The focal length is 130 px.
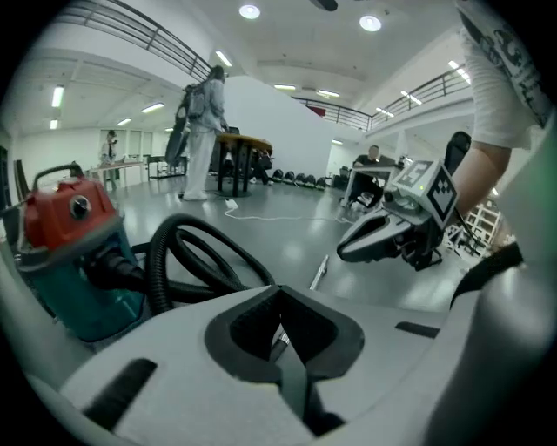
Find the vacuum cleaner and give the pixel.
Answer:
(65, 253)

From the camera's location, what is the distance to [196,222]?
437mm

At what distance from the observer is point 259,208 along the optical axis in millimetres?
1450

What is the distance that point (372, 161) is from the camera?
6.626 feet

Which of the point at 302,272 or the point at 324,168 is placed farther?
the point at 324,168

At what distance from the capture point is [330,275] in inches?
25.14

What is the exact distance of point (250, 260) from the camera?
1.970 ft

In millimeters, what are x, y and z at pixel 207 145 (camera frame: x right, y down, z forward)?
(-749, -806, 1165)

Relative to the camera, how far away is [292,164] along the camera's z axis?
4.094m

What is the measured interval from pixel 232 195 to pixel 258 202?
41.2cm

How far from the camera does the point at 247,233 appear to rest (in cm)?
90.4

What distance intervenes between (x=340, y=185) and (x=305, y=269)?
651.2 centimetres

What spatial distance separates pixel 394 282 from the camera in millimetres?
602

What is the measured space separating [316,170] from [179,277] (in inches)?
177.65

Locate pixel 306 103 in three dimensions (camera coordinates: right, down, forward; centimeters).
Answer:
(122.3, -528.0, 455.6)

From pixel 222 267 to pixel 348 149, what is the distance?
299.21 inches

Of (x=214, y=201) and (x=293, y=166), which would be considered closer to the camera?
(x=214, y=201)

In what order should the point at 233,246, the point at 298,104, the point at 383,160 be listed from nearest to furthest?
the point at 233,246 → the point at 383,160 → the point at 298,104
